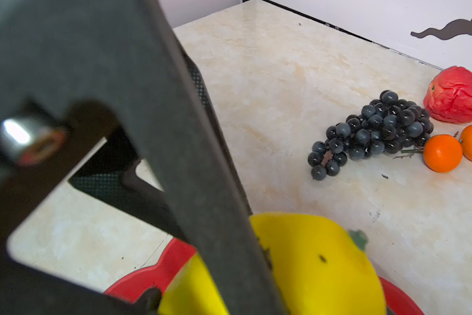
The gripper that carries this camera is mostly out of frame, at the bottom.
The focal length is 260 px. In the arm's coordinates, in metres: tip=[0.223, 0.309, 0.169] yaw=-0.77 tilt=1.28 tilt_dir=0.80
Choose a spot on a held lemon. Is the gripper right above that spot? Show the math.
Held lemon: pixel (334, 290)
Where the gripper would land: (258, 300)
Error right in the picture ≈ 0.018 m
Error up in the picture ≈ -0.012 m (measured in the arm's xy plane; from this camera angle, the point appears above the landing spot)
Picture right, in the arm's axes = (cos(yaw), sin(yaw)) = (cos(-0.77), sin(-0.77)) = (0.718, -0.696)
Picture up, in the arm's axes = (-sin(yaw), cos(yaw)) = (0.696, 0.718)
Move = error right * picture right + error up * picture up = 0.018 * (0.718, -0.696) + (-0.012) * (0.696, 0.718) = (0.005, -0.021) m
New position = tip + move = (0.223, 0.309) + (0.005, -0.021) = (0.228, 0.288) m
Distance to move = sqrt(0.005^2 + (-0.021)^2) = 0.022 m
Lined up (within 0.02 m)? 0.022 >= 0.02, so no
